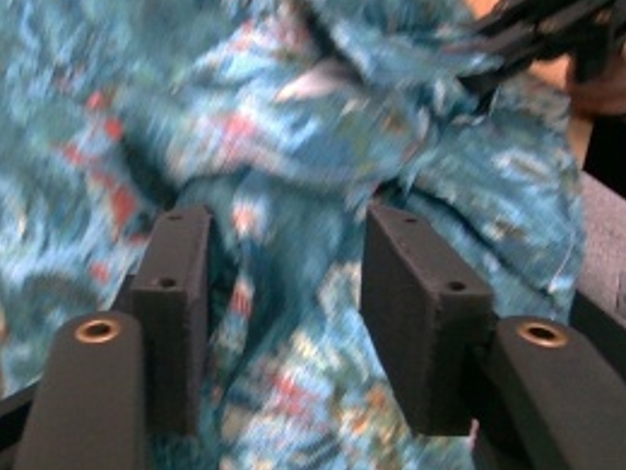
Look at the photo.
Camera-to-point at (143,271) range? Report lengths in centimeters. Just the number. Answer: 7.4
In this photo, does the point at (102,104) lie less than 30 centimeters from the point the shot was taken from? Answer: Yes.
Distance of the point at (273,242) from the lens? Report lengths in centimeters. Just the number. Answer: 15.6
